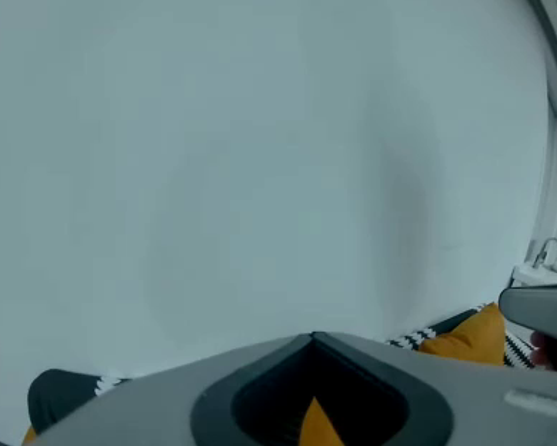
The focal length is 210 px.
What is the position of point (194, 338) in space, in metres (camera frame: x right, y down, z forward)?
(-0.155, 0.206, 0.355)

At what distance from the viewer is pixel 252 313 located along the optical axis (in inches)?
14.84

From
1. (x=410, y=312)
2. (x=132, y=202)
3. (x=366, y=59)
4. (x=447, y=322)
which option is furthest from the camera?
(x=447, y=322)

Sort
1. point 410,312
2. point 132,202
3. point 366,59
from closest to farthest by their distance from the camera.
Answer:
point 132,202 → point 366,59 → point 410,312

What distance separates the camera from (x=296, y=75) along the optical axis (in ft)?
1.03

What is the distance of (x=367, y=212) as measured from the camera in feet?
1.33

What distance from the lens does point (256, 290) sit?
37.1cm

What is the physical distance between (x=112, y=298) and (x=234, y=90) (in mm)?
377

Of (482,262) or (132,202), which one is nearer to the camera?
(132,202)

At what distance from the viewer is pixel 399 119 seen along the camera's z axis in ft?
1.26

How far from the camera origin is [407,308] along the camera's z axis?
509mm

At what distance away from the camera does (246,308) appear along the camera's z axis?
14.64 inches

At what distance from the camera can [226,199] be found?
327 millimetres

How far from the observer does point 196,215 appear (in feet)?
1.04

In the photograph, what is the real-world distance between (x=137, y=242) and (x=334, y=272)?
1.147ft

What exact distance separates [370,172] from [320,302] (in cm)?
27.8

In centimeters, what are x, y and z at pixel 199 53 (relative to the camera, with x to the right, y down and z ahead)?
(-12.1, -24.8, 26.8)

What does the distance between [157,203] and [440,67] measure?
2.233 ft

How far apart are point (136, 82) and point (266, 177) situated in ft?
0.79

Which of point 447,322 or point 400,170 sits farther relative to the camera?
point 447,322

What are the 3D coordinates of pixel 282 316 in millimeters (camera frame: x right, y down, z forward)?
(5, 181, 396)

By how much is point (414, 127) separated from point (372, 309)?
43.2 cm

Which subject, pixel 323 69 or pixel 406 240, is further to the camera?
pixel 406 240
